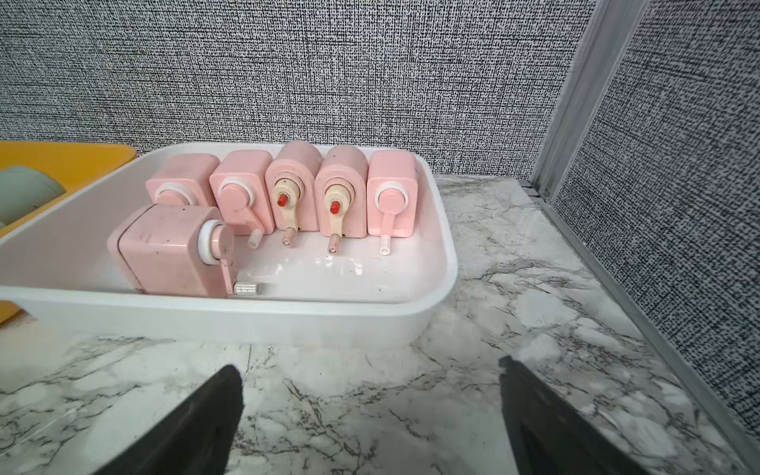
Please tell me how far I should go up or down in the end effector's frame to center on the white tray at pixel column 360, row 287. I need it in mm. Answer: down: 77 millimetres
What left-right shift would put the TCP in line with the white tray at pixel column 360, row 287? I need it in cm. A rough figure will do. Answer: left: 1 centimetre
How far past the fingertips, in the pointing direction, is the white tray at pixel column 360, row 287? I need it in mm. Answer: 149 millimetres
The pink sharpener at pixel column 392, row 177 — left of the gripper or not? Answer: no
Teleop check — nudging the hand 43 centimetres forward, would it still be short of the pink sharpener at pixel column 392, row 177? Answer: no
